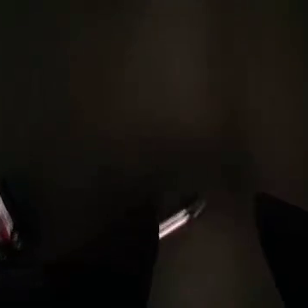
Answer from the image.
<question>Let me know the depth of the point at (103, 207). No need to be exact.</question>
<answer>Looks like 18 centimeters.</answer>
<question>What depth does the camera see the lone battery at (180, 220) at? No need to be exact.</question>
<answer>Estimated at 18 centimeters.</answer>
<question>What's the distance to the point at (67, 240) from the camera position? No need to be exact.</question>
<answer>Close to 18 centimeters.</answer>
<question>Is the point at (163, 262) less than 9 centimeters away from where the picture was taken? Answer yes or no.</question>
<answer>No</answer>
